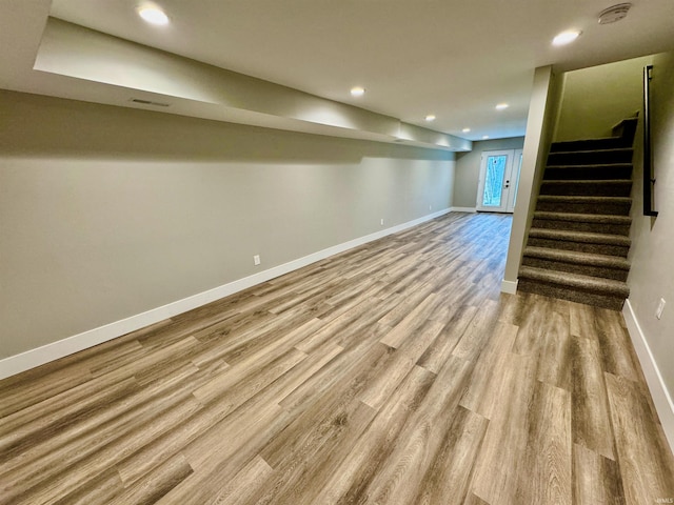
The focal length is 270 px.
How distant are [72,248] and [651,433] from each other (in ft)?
13.2

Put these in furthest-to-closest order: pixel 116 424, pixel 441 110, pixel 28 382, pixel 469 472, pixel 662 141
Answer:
pixel 441 110, pixel 662 141, pixel 28 382, pixel 116 424, pixel 469 472

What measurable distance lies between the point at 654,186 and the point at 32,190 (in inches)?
199

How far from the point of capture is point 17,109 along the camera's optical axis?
1803 mm

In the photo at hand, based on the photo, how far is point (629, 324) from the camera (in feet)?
7.87

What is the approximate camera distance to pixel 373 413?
5.30 ft

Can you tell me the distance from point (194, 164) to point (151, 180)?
437 millimetres

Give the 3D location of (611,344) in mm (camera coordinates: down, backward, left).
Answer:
(766, -2211, -2281)

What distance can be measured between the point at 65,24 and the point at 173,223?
59.5 inches

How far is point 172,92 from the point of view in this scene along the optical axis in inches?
81.2

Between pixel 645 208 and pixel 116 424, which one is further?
pixel 645 208

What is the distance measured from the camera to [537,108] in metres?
2.67

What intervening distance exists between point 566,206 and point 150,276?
4975mm

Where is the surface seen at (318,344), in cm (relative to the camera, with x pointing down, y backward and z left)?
(79, -228, 16)

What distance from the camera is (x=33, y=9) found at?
1.03m

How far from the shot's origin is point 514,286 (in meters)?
3.14

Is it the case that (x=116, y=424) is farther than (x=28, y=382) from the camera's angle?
No

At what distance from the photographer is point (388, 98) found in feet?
11.4

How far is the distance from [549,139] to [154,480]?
525cm

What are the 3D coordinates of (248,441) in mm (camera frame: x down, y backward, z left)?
(1043, -1467, 491)

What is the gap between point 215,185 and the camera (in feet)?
9.59

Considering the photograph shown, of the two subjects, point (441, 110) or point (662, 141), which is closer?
point (662, 141)

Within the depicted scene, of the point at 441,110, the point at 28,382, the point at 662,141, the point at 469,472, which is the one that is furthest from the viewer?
the point at 441,110
